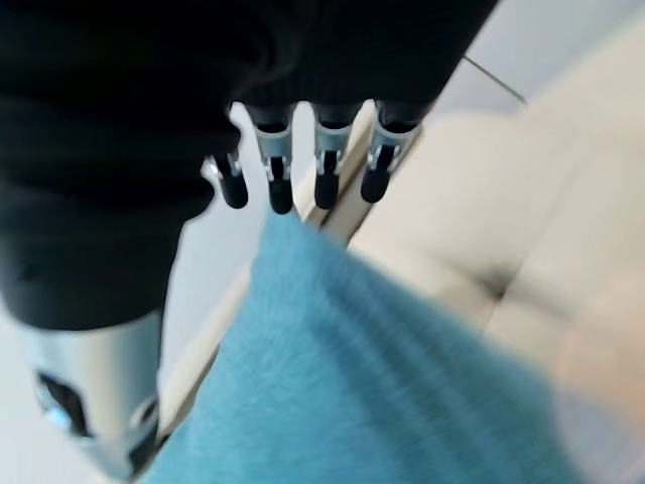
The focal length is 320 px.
pixel (125, 307) vs pixel (614, 397) farther - Pixel (614, 397).
viewer distance to pixel (63, 275) - 7cm.
dist pixel (125, 228) to pixel (614, 397) - 33cm.
pixel (107, 251) range from camera - 6cm.
pixel (125, 228) distance from viewpoint - 6cm.
depth reading for pixel (111, 324) - 8cm.
pixel (99, 418) depth - 10cm.
